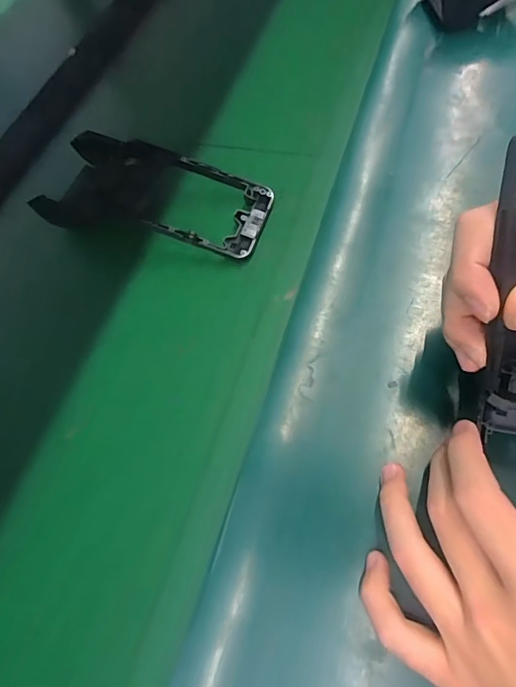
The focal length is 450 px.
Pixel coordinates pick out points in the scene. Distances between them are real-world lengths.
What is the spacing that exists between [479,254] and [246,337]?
17.6 centimetres

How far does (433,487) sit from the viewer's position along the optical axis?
0.695ft

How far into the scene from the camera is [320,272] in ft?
1.034

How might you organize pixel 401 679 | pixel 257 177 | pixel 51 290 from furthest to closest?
pixel 51 290, pixel 257 177, pixel 401 679

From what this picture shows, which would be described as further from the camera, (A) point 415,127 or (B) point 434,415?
(A) point 415,127

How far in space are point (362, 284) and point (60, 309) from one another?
0.865 ft

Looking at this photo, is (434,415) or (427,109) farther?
(427,109)

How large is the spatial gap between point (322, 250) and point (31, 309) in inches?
10.02

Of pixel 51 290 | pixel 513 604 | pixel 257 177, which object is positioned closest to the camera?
pixel 513 604

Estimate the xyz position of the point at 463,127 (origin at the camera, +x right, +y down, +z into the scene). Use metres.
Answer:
(0.174, -0.181, 0.349)

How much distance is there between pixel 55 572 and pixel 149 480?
0.235ft

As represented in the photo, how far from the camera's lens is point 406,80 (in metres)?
0.383

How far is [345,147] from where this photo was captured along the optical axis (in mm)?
373

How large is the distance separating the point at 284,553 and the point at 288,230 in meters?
0.222

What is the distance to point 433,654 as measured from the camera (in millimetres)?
190

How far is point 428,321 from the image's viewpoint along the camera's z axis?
282mm

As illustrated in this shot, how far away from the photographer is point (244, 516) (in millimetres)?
257

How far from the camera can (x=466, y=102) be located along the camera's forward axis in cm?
36.1

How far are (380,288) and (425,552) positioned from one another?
6.54 inches

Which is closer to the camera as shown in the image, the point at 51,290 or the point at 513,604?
the point at 513,604

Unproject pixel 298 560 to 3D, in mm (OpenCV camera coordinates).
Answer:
(24, 114, 241)

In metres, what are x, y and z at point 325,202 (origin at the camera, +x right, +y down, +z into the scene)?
(0.058, -0.114, 0.348)

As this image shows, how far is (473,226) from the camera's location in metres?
0.184
